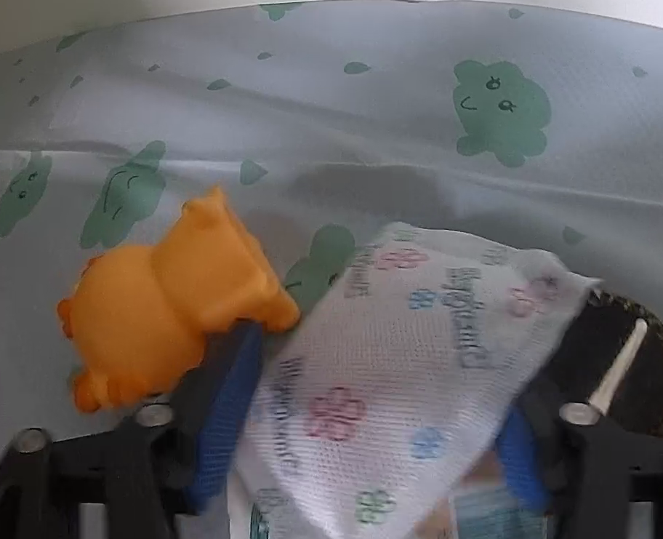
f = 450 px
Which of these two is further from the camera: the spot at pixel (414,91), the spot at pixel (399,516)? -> the spot at pixel (414,91)
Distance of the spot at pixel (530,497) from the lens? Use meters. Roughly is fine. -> approx. 0.07 metres
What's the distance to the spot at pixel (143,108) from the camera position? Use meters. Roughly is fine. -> approx. 0.23 metres
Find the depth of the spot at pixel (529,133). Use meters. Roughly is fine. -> approx. 0.17 metres
